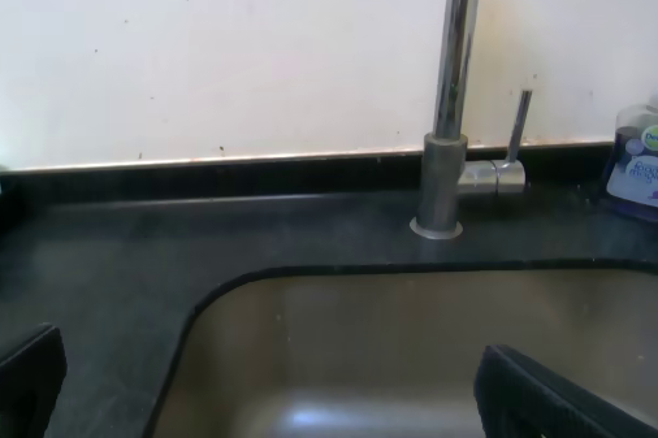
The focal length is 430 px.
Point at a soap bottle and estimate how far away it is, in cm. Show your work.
Location: (643, 182)
Endpoints: (644, 104), (644, 219)
Span in the image = 219 - 104 = 115 px
Physical span ~ 11.3 cm
Distance from the camera = focal length * physical span / span in the image = 430 * 11.3 / 115 = 42.3 cm
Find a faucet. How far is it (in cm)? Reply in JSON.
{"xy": [451, 177], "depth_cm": 38.2}
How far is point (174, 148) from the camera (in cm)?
50.3
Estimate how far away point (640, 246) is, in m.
0.376
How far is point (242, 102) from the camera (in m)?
0.473
